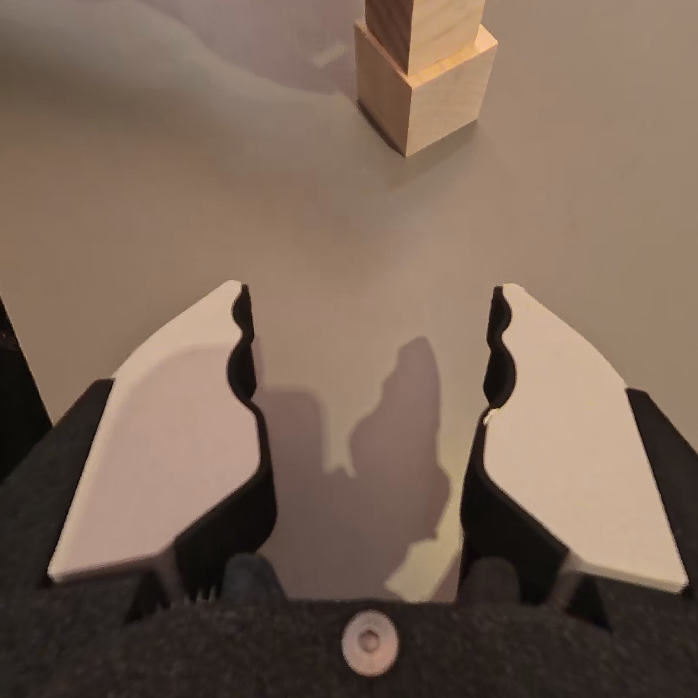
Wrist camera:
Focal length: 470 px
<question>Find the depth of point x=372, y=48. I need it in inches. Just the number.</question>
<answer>8.6</answer>
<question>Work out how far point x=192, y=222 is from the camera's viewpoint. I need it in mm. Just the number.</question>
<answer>253</answer>
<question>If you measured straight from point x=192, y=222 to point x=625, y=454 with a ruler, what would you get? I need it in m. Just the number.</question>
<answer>0.235</answer>
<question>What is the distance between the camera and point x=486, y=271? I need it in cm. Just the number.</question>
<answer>23.6</answer>
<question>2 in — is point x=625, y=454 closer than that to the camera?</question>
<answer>No</answer>
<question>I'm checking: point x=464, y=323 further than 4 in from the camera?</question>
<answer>Yes</answer>
